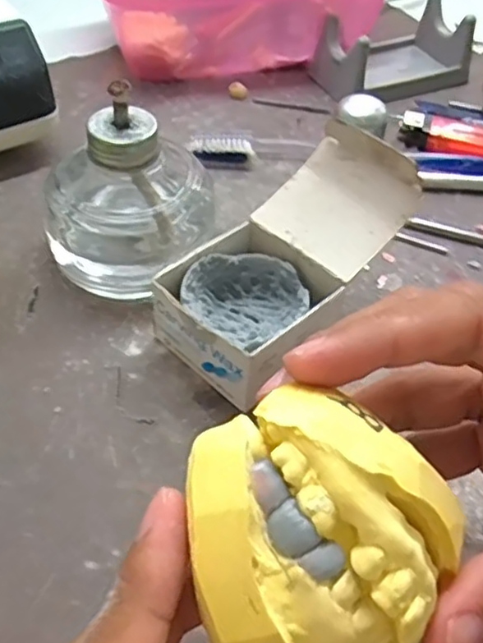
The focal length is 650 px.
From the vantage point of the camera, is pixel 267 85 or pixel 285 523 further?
pixel 267 85

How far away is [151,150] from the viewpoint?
0.27 meters

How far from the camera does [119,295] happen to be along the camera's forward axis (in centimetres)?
28.6

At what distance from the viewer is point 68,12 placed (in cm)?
52.1

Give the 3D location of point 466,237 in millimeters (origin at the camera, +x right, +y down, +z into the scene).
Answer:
(111, -42, 324)

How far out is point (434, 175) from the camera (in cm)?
35.2

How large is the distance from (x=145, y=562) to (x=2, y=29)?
0.28 metres

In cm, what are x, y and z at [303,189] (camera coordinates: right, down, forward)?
(2.6, -5.6, 27.7)

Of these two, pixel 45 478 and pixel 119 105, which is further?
pixel 119 105

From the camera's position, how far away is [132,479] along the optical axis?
0.23 meters

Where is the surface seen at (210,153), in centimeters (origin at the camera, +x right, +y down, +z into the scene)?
(-1.7, -9.1, 34.8)

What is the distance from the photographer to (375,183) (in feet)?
0.88

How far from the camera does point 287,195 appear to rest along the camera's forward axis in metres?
0.28

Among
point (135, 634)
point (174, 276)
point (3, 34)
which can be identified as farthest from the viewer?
point (3, 34)

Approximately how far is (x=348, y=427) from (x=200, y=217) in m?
0.17

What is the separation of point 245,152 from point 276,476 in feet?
0.81

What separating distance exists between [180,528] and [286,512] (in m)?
0.02

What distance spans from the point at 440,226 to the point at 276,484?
8.96 inches

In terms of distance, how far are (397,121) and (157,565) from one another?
0.32 metres

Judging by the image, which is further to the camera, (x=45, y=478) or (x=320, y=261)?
(x=320, y=261)

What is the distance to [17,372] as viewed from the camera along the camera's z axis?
0.858 ft

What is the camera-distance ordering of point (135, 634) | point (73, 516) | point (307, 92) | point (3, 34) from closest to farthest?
point (135, 634), point (73, 516), point (3, 34), point (307, 92)

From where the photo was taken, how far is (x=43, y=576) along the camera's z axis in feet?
0.69
